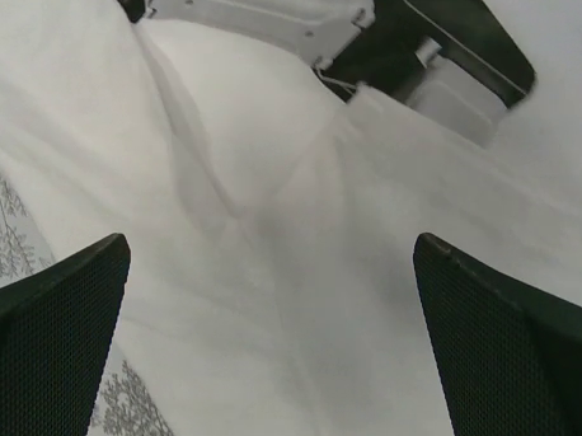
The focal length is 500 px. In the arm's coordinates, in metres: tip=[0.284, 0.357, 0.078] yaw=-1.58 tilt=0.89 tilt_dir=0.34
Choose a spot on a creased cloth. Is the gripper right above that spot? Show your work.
Creased cloth: at (287, 188)
Going straight down, the gripper lands at: (328, 220)
Offset right in the picture ≈ -0.018 m
Offset up in the picture ≈ 0.012 m
Picture right, in the arm's axes = (cos(yaw), sin(yaw)) = (cos(-1.58), sin(-1.58)) = (-0.009, -1.000)
Picture up, in the arm's axes = (-sin(yaw), cos(yaw)) = (1.000, -0.009)
Move = offset right · picture right + offset up · picture up = -0.018 · (-0.009, -1.000) + 0.012 · (1.000, -0.009) = (0.012, 0.018) m
New position = tip + move = (0.284, 0.357) + (0.012, 0.018) = (0.296, 0.375) m
Length of the move = √(0.012² + 0.018²) = 0.022 m
Lined up (within 0.02 m)? 0.022 ≥ 0.02, so no
